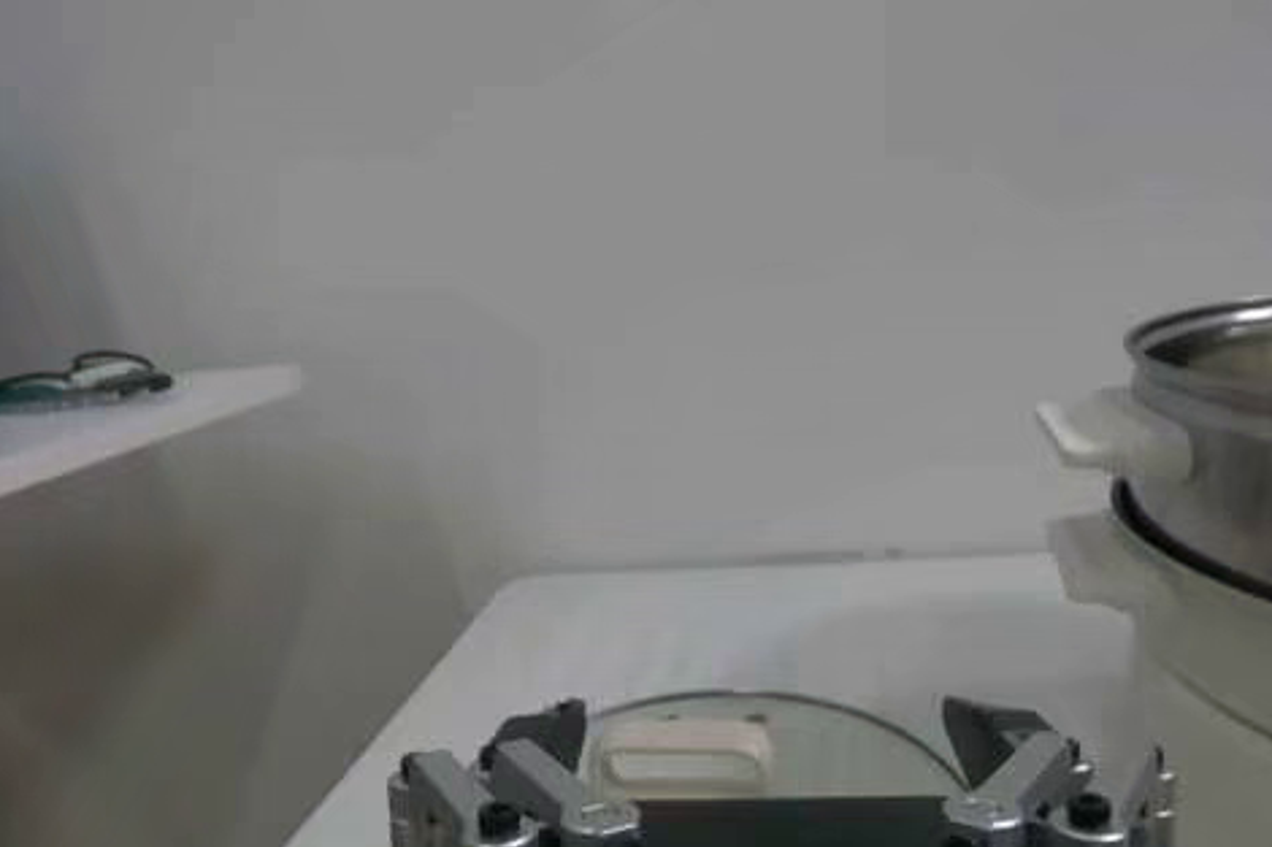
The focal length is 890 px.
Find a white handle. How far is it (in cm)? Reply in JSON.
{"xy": [1105, 434], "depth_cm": 34.7}
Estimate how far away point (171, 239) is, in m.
0.74
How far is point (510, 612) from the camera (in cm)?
71.3
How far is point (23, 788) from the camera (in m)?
0.96
